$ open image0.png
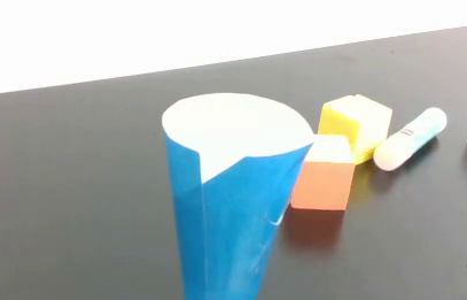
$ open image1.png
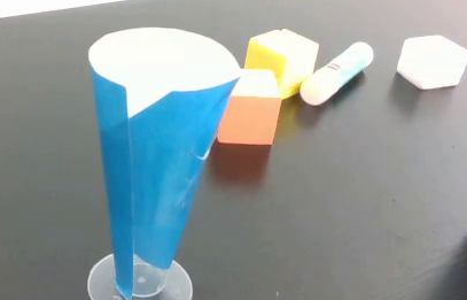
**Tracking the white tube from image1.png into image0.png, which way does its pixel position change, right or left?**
right

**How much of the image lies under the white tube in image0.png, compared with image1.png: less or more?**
less

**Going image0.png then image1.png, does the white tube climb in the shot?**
yes

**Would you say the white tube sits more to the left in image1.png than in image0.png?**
yes

